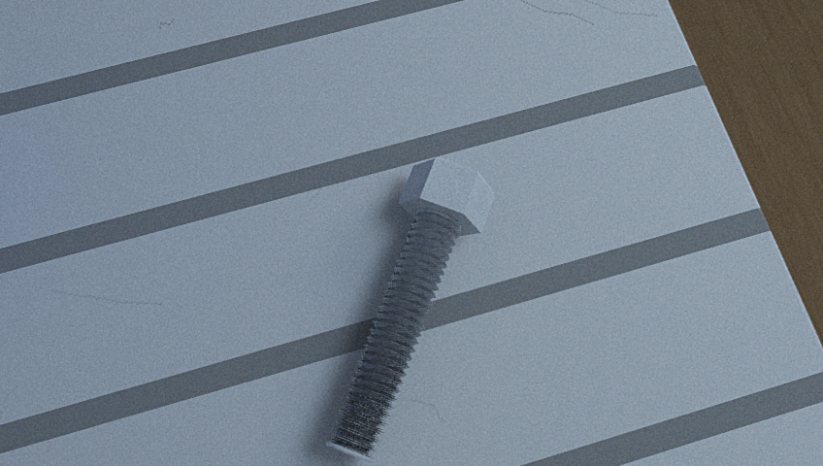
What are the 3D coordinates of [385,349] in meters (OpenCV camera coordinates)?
(-0.008, 0.035, 0.230)

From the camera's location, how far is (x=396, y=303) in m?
0.234

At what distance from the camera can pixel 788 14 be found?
1.241 meters

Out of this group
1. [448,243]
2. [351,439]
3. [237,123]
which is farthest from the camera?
[237,123]

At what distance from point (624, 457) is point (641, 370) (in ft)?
0.093

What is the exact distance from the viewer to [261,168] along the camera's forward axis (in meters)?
0.266

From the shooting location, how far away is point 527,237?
10.22 inches

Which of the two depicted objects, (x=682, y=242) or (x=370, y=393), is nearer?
(x=370, y=393)

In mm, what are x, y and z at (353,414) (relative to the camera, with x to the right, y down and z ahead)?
(-17, 54, 225)

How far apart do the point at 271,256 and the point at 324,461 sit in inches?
2.73

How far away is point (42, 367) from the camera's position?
245mm

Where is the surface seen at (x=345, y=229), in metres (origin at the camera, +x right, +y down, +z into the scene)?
(-0.023, -0.001, 0.260)

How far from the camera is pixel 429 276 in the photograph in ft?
0.778

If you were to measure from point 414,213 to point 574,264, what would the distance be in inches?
2.24

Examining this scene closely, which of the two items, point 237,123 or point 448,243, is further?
point 237,123

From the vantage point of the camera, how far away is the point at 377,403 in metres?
0.226

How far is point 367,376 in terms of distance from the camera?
0.751 feet

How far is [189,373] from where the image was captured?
245 mm

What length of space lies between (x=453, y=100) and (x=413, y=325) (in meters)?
0.087

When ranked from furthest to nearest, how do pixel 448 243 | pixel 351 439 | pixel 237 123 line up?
1. pixel 237 123
2. pixel 448 243
3. pixel 351 439

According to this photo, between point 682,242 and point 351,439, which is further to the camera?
point 682,242
